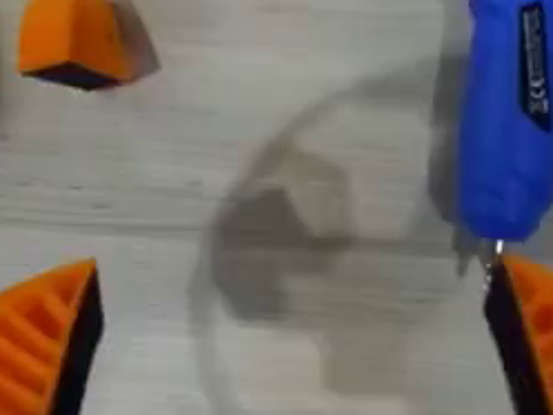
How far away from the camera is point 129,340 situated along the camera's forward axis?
1.273 ft

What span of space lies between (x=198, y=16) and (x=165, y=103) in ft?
0.138

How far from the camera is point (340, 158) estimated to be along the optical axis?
0.375 metres

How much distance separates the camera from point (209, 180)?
380mm

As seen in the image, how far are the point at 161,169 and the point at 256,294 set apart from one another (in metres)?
0.074

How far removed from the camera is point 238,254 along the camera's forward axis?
1.251 ft

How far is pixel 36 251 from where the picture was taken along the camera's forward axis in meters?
0.389

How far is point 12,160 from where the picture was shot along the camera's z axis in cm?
38.7

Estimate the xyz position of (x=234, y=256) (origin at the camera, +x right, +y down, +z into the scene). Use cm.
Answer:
(-2.0, 2.3, 38.1)

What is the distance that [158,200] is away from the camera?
1.255 feet

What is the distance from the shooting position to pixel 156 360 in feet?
1.272

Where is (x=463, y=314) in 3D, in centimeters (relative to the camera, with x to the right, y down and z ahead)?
(8.7, 5.0, 37.5)

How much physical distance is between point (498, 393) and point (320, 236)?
0.364 feet

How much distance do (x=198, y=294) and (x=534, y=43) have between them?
7.27 inches

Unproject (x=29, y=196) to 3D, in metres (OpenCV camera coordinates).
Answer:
(-0.117, -0.005, 0.387)

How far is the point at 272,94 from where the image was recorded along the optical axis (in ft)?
1.231

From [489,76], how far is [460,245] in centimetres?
8.3

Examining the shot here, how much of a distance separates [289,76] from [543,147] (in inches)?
4.62
